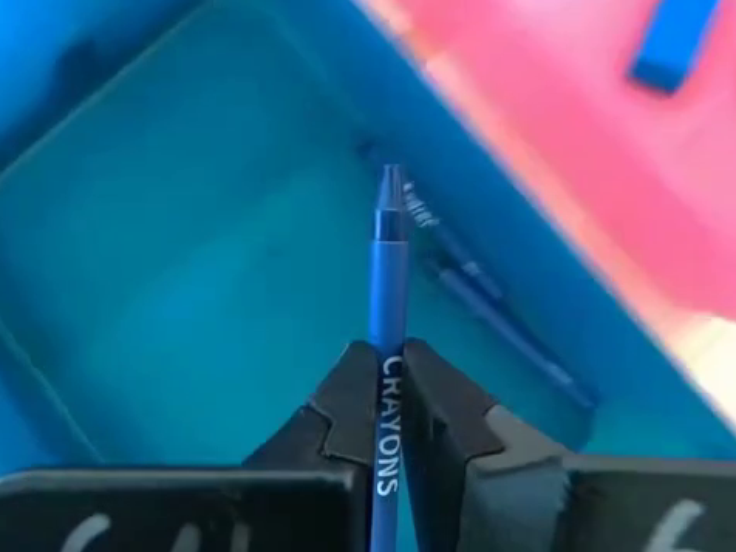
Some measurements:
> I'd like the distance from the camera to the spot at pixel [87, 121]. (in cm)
Estimated at 20.4 cm.
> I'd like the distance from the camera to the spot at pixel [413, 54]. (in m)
It's 0.203 m away.
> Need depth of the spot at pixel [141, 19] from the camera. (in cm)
I'd estimate 19.0 cm.
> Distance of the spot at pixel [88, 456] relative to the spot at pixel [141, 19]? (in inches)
I'd say 6.9 in.
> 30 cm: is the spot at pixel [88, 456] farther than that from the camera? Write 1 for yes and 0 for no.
0
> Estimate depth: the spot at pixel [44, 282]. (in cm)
Somewhere near 20.1 cm.
